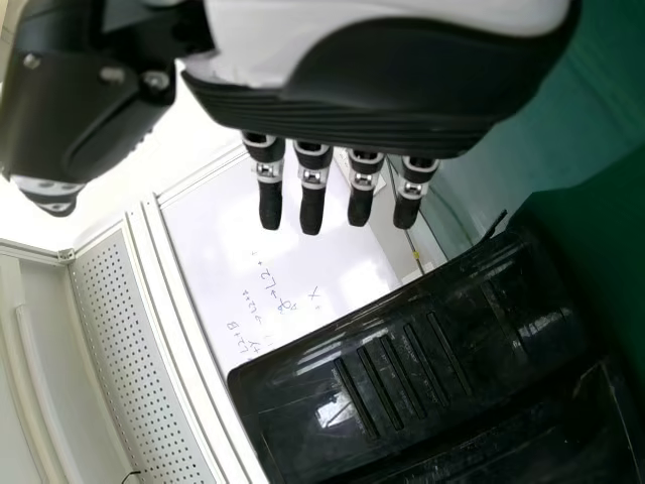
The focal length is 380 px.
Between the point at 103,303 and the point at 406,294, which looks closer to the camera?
the point at 406,294

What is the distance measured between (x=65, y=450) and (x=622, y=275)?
3.328 feet

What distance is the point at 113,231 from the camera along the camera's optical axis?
871 mm

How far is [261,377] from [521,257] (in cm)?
21.3

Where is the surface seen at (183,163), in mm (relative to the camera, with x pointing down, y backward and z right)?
(-179, -867, -408)

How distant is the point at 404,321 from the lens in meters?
0.27

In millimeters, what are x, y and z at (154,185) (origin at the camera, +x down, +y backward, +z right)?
(-130, -876, -493)

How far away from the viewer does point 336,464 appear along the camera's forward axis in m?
0.25

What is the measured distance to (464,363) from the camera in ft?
0.82

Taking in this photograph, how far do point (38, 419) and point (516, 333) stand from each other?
957mm

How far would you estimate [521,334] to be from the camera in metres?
0.25

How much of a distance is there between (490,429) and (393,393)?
0.08m

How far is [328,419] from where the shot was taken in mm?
255

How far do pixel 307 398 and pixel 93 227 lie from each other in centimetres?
90.8

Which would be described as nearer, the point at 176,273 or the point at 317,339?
the point at 317,339

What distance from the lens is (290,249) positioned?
79.7 cm

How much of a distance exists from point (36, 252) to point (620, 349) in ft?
3.76

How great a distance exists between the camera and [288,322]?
780 millimetres

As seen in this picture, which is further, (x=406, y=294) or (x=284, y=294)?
(x=284, y=294)

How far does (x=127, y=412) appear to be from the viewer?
80.0cm

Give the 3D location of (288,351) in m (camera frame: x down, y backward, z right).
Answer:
(0.087, -0.275, -0.046)
